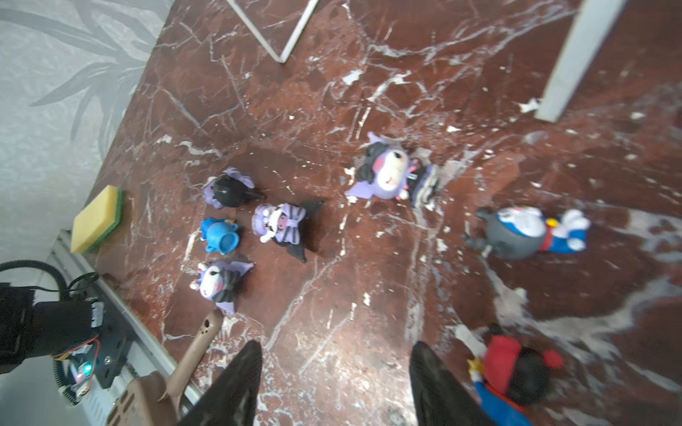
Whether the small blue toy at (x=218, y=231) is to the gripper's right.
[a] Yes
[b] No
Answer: b
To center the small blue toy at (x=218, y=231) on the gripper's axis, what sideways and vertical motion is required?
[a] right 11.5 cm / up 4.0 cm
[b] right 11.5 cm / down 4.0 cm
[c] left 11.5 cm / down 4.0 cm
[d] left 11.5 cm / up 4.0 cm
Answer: c
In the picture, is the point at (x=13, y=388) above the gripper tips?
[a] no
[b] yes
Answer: a
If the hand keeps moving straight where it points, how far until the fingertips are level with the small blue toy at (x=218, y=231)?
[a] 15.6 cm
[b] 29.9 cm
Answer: a
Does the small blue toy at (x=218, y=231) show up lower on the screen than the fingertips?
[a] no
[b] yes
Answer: a
